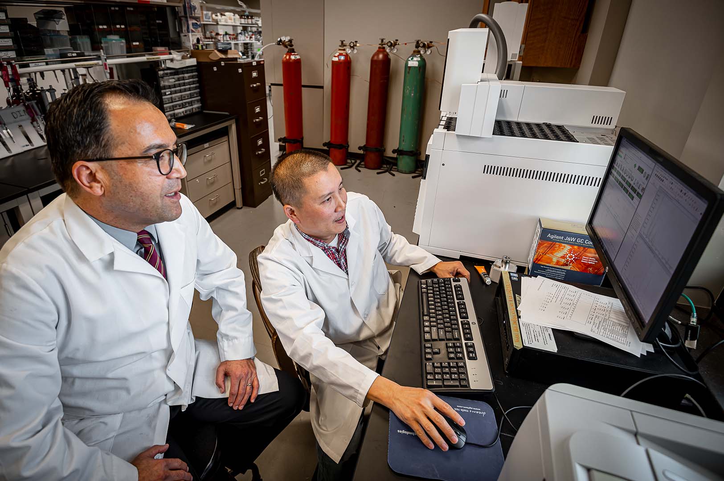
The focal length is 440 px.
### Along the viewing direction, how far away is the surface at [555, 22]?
About 8.1 ft

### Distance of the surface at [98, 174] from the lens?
About 3.4 ft

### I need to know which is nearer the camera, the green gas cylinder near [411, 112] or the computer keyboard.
The computer keyboard

